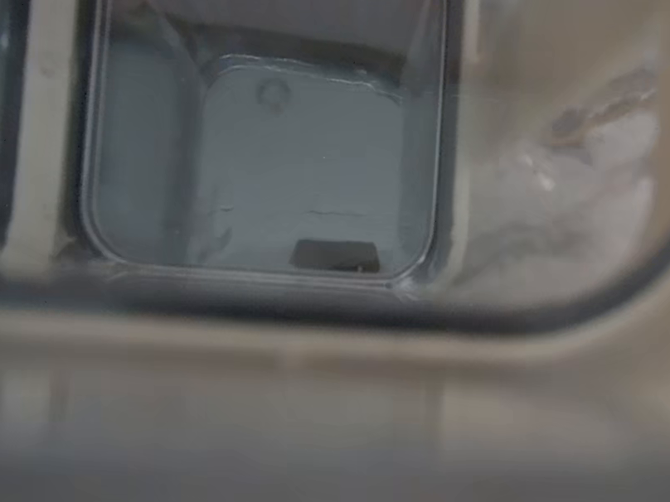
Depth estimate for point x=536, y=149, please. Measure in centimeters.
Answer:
12.3 centimeters.
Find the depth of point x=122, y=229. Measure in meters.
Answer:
0.109 meters.
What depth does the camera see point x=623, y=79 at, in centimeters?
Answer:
12.3 centimeters.
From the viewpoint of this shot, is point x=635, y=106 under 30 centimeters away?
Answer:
Yes.
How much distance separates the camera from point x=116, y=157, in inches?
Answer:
4.3 inches.
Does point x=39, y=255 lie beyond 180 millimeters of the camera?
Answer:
No.
